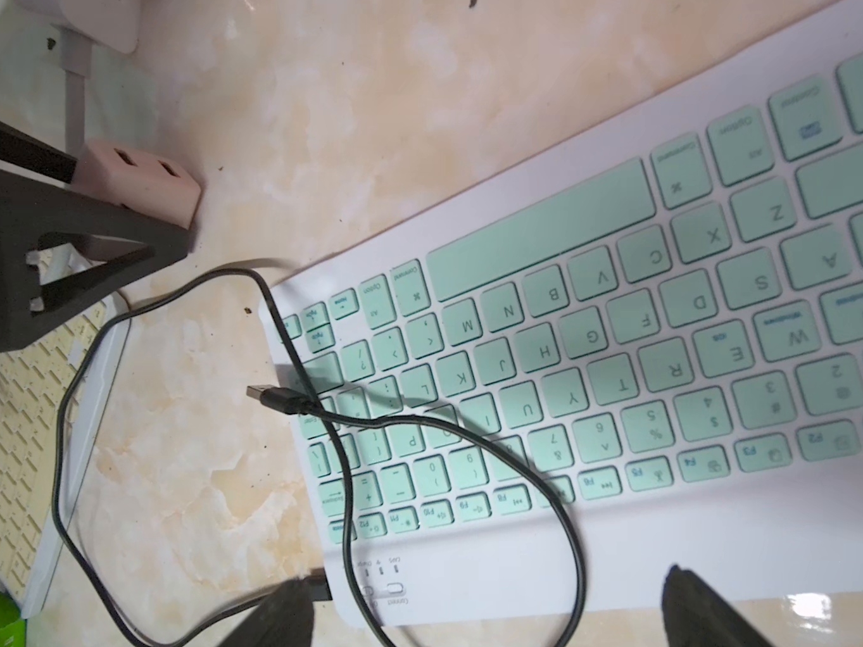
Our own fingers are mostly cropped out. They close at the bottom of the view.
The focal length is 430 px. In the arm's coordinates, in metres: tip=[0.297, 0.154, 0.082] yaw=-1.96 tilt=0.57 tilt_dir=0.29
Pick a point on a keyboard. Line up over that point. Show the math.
Keyboard: at (711, 308)
Going straight down, the gripper lands at: (555, 500)
Error right in the picture ≈ 0.051 m
Error up in the picture ≈ 0.065 m
Picture right, in the arm's axes = (cos(yaw), sin(yaw)) = (cos(-1.96), sin(-1.96)) = (-0.379, -0.925)
Picture up, in the arm's axes = (-sin(yaw), cos(yaw)) = (0.925, -0.379)
Move = error right × picture right + error up × picture up = 0.051 × (-0.379, -0.925) + 0.065 × (0.925, -0.379) = (0.041, -0.072) m
Goal = tip + move = (0.297, 0.154) + (0.041, -0.072) = (0.338, 0.082) m
Length of the move = √(0.041² + (-0.072)²) = 0.083 m
Lined up already (within 0.02 m)? 0.083 ≥ 0.02, so no
